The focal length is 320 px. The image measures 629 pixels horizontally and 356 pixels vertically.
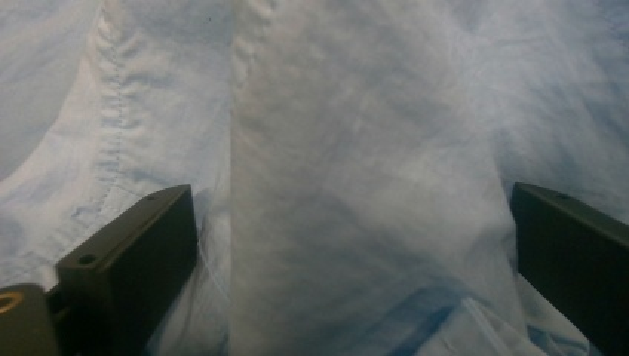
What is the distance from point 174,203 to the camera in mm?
80

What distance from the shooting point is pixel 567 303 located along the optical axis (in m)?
0.07

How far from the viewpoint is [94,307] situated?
0.06m

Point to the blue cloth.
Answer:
[356,193]
